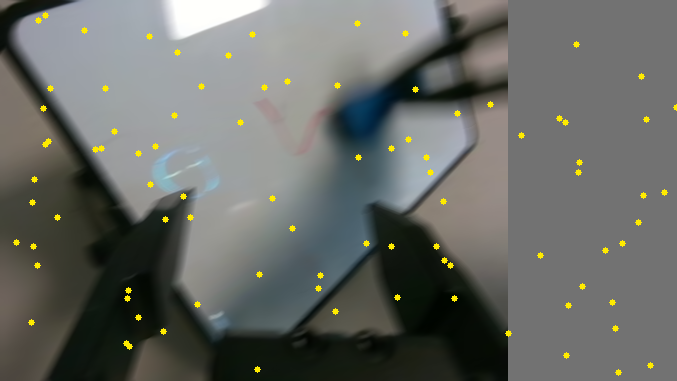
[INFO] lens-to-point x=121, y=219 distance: 12.1cm.
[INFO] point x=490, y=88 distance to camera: 18.0cm.
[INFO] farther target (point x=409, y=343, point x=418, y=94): Point x=418, y=94.
